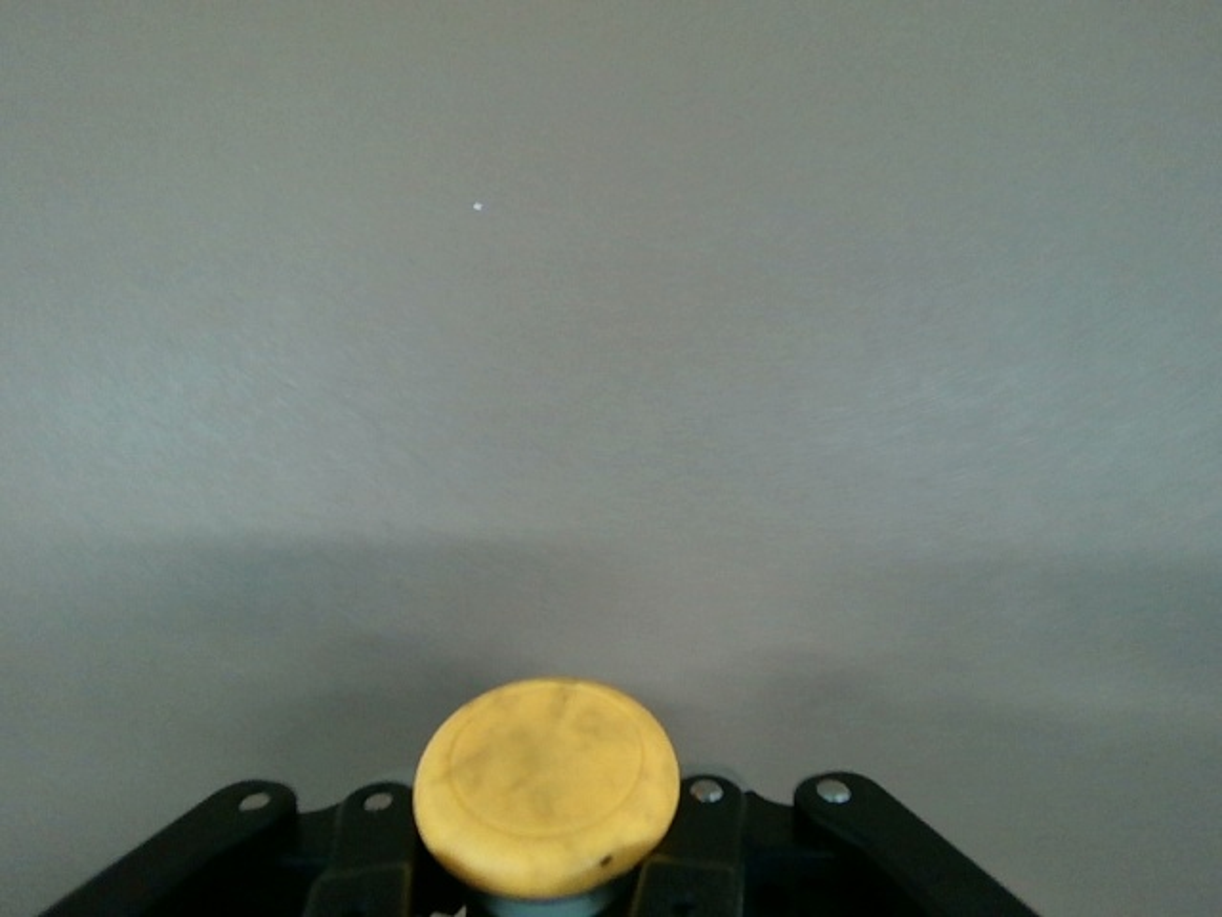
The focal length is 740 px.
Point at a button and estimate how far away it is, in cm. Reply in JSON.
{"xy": [545, 793], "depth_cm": 9.9}
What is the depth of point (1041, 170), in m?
0.229
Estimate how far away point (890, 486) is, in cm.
22.7
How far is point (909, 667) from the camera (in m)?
0.223
